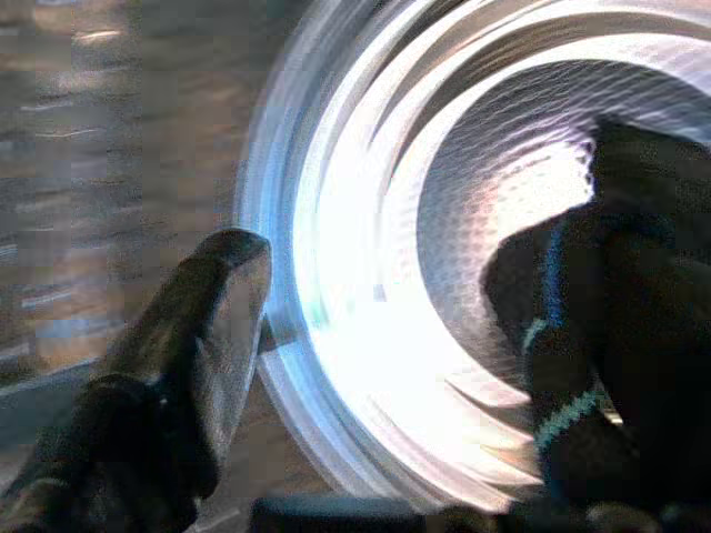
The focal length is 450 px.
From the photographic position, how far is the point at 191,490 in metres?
0.067

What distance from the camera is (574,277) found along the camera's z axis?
0.075 metres

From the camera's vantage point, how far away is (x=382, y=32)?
0.402 metres

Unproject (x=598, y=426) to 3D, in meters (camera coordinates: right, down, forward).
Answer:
(0.036, 0.025, 0.066)

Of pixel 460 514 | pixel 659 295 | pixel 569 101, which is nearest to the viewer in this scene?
pixel 460 514

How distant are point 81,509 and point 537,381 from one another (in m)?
0.068

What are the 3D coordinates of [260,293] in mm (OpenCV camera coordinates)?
(-19, 7, 90)

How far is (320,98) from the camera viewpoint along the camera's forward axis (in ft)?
1.374

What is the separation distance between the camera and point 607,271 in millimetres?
73

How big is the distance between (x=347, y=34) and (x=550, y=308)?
1.281 ft

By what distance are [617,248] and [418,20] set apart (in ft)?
1.273

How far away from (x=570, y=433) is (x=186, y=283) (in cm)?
6.2

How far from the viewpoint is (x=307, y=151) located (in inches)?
16.84

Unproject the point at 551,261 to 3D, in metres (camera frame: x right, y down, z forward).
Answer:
(0.035, 0.001, 0.080)

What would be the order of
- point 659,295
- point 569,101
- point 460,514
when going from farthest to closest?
point 569,101 > point 659,295 > point 460,514

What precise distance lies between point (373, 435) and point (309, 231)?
20.4cm

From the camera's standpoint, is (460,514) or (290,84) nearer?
(460,514)

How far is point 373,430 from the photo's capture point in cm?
42.0

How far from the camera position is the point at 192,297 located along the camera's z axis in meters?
0.065

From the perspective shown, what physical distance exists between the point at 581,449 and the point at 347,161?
0.391 metres

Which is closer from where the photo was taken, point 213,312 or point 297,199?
point 213,312

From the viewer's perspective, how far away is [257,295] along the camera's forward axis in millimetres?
86

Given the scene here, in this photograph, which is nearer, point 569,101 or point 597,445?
point 597,445
